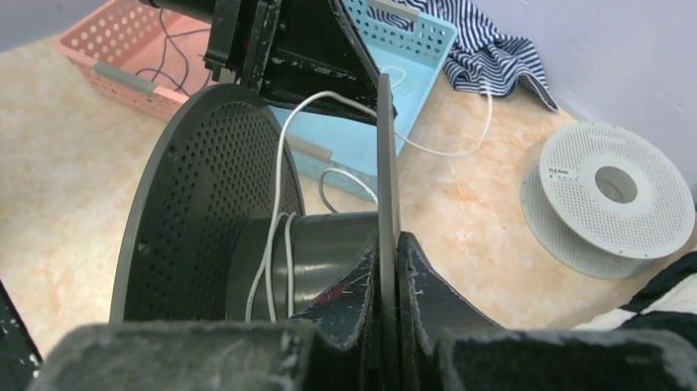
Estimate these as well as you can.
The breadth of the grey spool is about 0.188 metres.
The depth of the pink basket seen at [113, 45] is 0.568 metres.
